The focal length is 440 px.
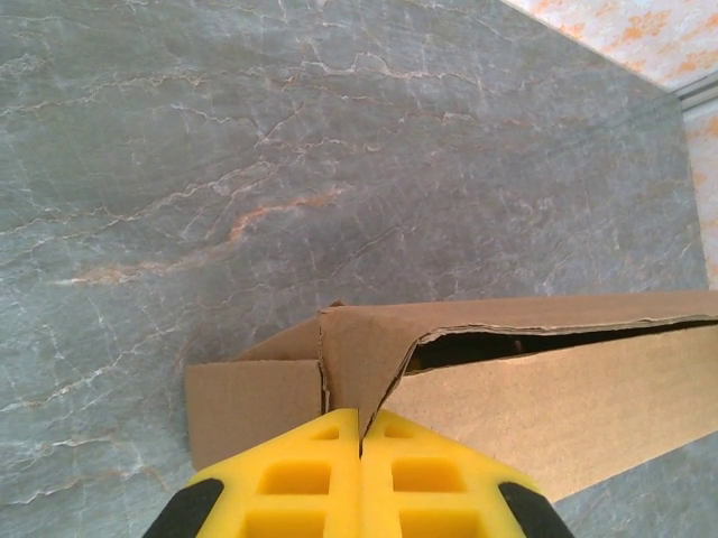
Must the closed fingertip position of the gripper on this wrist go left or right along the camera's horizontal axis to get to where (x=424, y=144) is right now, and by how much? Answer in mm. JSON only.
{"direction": "right", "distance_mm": 58}

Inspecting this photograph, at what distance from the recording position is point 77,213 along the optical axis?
0.231 m

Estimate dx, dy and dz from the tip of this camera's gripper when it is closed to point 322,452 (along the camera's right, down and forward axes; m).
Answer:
(-0.006, -0.005, -0.021)

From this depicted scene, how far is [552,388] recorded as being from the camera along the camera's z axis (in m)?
0.138

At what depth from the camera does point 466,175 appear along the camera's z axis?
38.6 cm

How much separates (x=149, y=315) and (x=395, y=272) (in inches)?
6.70

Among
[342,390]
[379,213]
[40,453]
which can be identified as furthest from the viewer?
[379,213]

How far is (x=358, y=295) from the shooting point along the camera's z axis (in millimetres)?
311

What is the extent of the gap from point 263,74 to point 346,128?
0.069 m

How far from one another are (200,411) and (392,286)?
16.3 centimetres

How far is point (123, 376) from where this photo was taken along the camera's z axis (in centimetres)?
23.0

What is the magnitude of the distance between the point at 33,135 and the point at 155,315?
4.39 inches

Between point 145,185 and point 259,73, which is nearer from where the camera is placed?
point 145,185

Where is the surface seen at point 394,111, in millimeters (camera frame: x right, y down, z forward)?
(33, -128, 355)

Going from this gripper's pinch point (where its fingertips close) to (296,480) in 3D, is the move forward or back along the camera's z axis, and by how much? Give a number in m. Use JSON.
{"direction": "back", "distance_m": 0.021}

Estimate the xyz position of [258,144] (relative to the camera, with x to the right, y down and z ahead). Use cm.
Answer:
(-6.2, -8.3, 29.0)

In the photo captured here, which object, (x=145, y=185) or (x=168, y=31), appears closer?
(x=145, y=185)

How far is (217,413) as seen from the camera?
193 mm

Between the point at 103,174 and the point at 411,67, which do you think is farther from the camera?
the point at 411,67

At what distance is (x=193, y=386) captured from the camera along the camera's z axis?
0.224m

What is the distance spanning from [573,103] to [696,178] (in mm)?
308

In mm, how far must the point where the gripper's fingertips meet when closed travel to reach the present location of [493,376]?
49

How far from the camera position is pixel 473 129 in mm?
401

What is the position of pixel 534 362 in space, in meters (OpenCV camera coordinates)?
(0.055, 0.028, 0.133)

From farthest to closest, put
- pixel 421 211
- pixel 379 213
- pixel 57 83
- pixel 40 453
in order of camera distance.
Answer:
1. pixel 421 211
2. pixel 379 213
3. pixel 57 83
4. pixel 40 453

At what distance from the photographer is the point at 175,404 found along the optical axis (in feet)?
0.790

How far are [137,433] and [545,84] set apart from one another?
49.4 centimetres
